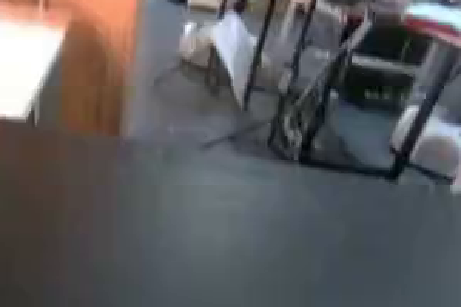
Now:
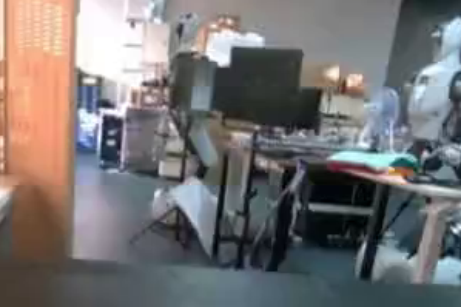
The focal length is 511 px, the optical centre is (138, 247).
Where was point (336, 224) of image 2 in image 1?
[377, 80]
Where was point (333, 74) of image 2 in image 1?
out of view
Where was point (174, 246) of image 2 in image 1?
[203, 92]
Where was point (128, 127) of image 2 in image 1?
out of view
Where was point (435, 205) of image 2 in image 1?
out of view
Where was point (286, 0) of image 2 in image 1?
out of view
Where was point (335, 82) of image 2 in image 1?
out of view
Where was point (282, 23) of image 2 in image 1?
out of view
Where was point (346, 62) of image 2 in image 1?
out of view
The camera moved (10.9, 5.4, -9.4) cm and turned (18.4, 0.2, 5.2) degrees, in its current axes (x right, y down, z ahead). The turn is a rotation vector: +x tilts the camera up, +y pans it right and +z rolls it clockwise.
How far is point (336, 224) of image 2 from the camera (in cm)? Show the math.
Same point in image 1: (377, 80)
Lens distortion: small
With the camera's turn undone = (377, 80) rotated by (-18.4, -0.2, -5.2) degrees = (354, 230)
Shift in x = 354 - 336 = 18 px
Pixels from centre = 354 - 138 = 216 px
Depth = (focal length * move right - pixels from centre * move ahead) / shift = (511 * 10.9 - 216 * (-9.4)) / 18 = (5569.9 - (-2030.4)) / 18 = 7600.3 / 18 = 422.2 cm
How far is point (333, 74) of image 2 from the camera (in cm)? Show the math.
Same point in image 1: out of view, so can't triangulate
Depth ≈ 686.8 cm
